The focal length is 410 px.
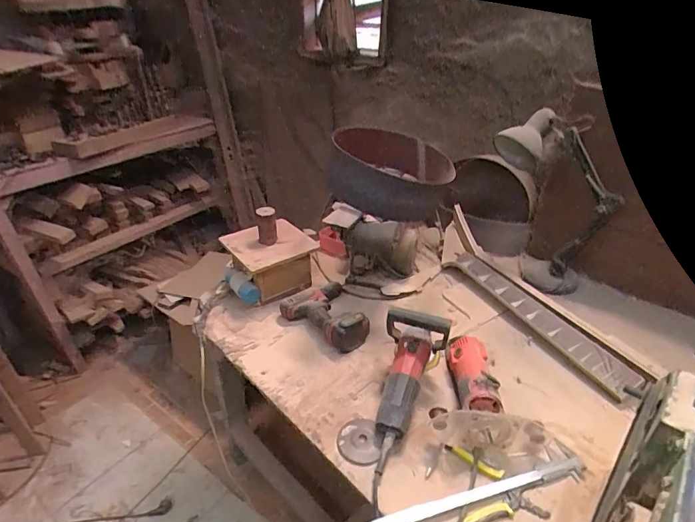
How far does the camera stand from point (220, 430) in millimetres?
1487

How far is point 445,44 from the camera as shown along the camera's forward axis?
1233 millimetres

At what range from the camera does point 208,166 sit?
199.8cm

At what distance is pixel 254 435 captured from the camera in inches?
57.52

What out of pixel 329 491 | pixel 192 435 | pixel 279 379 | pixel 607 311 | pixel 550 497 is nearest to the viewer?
pixel 550 497

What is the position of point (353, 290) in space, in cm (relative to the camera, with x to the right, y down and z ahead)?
(1.5, 8.0, 111.7)

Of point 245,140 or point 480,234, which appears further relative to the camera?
point 245,140

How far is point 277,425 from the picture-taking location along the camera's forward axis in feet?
4.774

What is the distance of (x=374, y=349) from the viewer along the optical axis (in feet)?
3.039

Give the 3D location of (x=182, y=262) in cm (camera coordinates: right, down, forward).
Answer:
(-79.5, 0.9, 200.2)

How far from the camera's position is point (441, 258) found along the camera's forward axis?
122.6 centimetres

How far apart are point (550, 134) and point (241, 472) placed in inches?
54.30

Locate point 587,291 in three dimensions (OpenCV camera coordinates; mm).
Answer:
(628, 81, 1085)

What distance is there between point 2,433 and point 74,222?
80.6 cm

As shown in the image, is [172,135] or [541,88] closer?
[541,88]

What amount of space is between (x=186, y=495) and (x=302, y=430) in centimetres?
85.1

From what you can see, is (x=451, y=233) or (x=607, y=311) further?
(x=451, y=233)

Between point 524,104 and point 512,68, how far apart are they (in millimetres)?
112

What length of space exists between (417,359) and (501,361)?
231 millimetres

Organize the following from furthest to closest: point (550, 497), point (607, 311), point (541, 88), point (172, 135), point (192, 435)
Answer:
point (172, 135), point (192, 435), point (541, 88), point (607, 311), point (550, 497)

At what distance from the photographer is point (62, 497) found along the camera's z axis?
1.327 metres

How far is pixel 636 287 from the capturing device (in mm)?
1066

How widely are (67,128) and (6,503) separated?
128.8 cm
